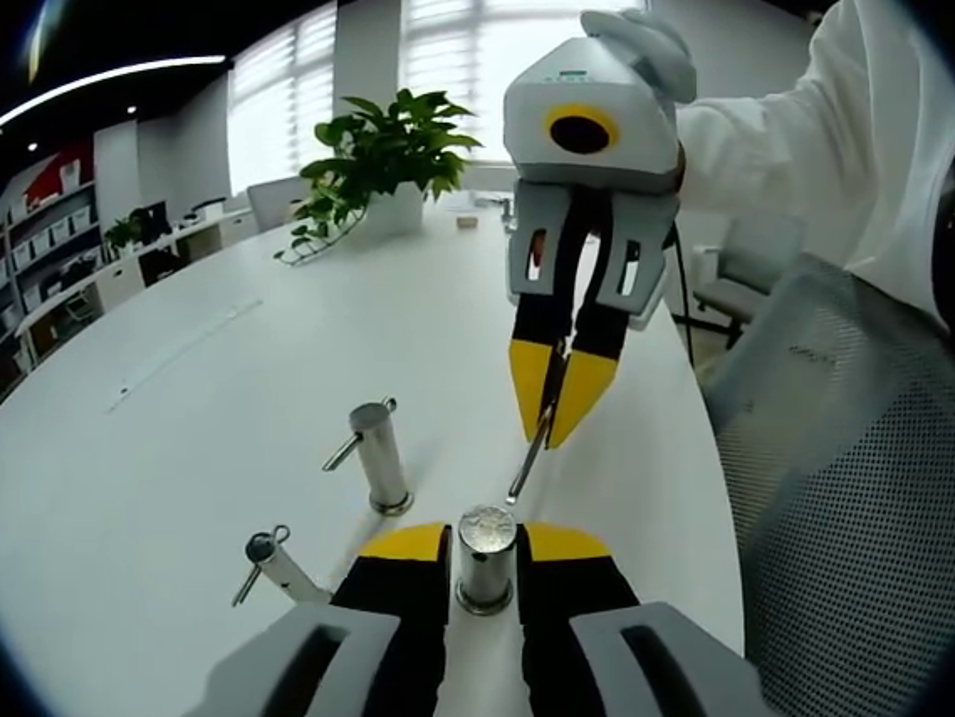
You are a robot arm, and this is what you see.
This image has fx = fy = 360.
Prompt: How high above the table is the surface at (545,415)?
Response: Its height is 0.065 m.

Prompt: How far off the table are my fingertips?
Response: I'd estimate 0.057 m.

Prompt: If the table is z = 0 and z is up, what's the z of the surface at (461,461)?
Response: Its height is 0.000 m.

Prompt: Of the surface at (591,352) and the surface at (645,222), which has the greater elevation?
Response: The surface at (645,222) is higher.

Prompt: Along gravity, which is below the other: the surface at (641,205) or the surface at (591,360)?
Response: The surface at (591,360) is lower.

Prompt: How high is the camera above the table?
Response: It's 0.169 m up.

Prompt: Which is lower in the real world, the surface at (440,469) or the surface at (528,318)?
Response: The surface at (440,469) is lower.

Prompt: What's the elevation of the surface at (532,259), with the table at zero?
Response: Its height is 0.123 m.

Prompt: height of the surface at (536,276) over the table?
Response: Its height is 0.117 m.

